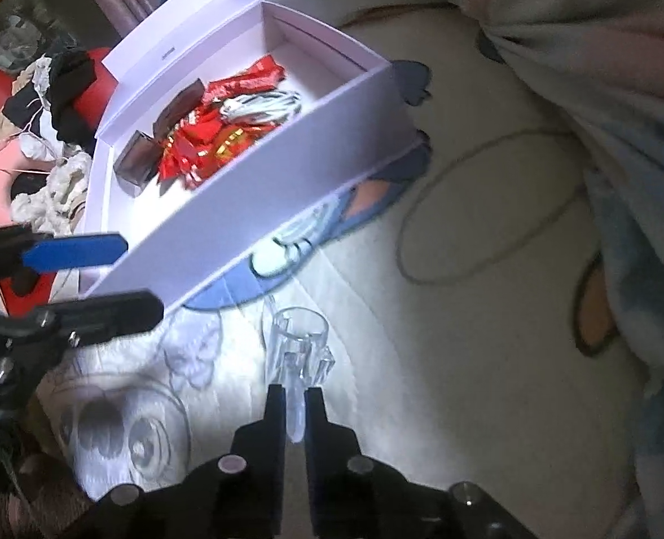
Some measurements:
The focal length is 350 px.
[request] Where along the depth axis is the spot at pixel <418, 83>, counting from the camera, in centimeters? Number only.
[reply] 21.6
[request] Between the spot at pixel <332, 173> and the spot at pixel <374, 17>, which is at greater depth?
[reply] spot at pixel <374, 17>
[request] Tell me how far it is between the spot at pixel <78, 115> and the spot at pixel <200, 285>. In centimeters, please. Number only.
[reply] 65.5
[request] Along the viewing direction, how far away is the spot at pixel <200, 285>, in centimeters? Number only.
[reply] 21.4
